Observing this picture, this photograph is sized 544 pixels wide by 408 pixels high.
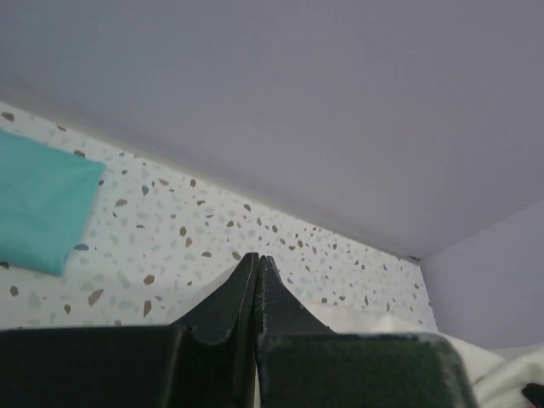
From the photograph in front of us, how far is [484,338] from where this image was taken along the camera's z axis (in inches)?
31.99

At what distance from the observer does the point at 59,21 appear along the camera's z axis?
477mm

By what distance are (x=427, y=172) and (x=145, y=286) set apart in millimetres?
607

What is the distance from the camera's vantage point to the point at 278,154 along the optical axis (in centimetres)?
67.9

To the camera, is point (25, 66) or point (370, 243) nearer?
point (25, 66)

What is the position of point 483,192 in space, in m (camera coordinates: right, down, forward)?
(0.486, -0.034, 0.775)

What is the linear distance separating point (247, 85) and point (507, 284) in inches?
30.58

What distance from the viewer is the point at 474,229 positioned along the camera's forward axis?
0.894 m

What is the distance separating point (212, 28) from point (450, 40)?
0.360 meters

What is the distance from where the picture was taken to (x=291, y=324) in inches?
2.93

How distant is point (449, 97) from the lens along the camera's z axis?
576 mm

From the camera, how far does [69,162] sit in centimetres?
52.6

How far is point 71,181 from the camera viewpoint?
0.509 meters

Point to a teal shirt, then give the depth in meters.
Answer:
(38, 201), 0.464 meters

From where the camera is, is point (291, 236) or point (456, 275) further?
point (456, 275)

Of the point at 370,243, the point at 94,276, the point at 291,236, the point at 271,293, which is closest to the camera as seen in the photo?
the point at 271,293

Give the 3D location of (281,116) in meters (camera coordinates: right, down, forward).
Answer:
(0.008, -0.166, 0.606)

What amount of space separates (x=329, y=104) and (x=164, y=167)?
34.1 cm
